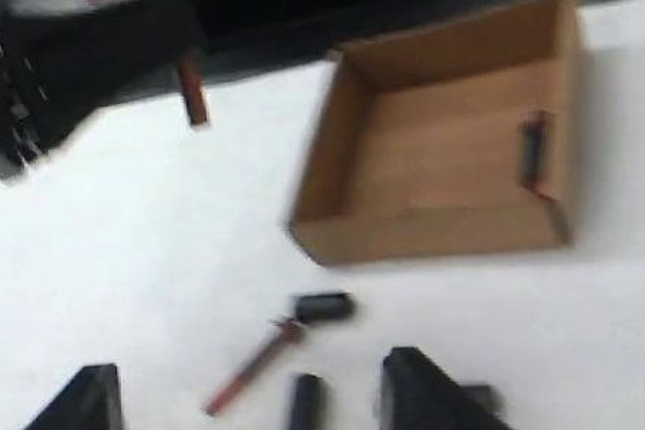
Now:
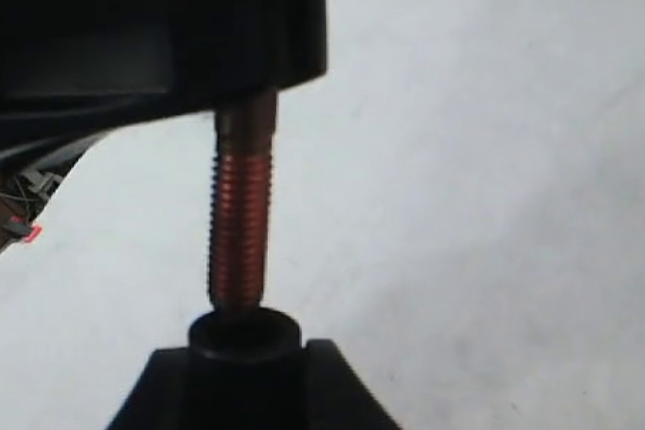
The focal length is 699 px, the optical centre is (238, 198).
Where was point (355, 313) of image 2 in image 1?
[132, 366]
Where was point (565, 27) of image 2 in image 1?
[242, 121]
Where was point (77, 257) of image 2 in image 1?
out of view
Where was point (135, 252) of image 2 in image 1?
out of view
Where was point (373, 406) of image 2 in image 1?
on the gripper
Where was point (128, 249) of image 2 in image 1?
out of view
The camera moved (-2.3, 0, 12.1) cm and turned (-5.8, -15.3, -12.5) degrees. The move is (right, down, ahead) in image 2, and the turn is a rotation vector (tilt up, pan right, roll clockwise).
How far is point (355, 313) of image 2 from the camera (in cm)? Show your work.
Match in image 1: (132, 366)
Lens distortion: small
Without the rotation = (132, 366) rotated by (5.8, 15.3, 12.5) degrees = (293, 286)
Parallax in x = 293 − 355 = -62 px
Pixels from centre = 293 − 238 = 55 px
Depth = (focal length × move right − pixels from centre × move ahead) ÷ parallax = (699 × (-2.3) − 55 × 12.1) ÷ (-62) = (-1607.7 − 665.5) ÷ (-62) = -2273.2 ÷ (-62) = 36.7 cm
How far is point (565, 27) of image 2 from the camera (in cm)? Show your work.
Match in image 1: (242, 121)
Lens distortion: small
Without the rotation = (242, 121) rotated by (5.8, 15.3, 12.5) degrees = (460, 68)
Parallax in x = 460 − 565 = -105 px
Pixels from centre = 460 − 238 = 222 px
Depth = (focal length × move right − pixels from centre × move ahead) ÷ parallax = (699 × (-2.3) − 222 × 12.1) ÷ (-105) = (-1607.7 − 2686.2) ÷ (-105) = -4293.9 ÷ (-105) = 40.9 cm
